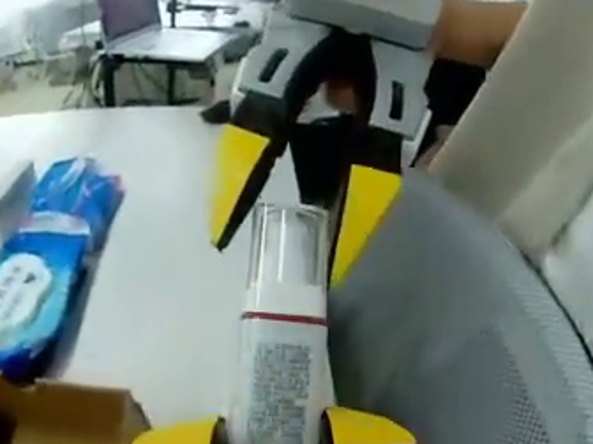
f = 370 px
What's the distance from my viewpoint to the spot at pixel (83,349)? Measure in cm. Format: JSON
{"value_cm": 27.9}

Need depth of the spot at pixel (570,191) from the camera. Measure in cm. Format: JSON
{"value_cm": 19.5}

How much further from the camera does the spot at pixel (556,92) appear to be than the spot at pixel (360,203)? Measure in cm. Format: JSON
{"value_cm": 6.5}

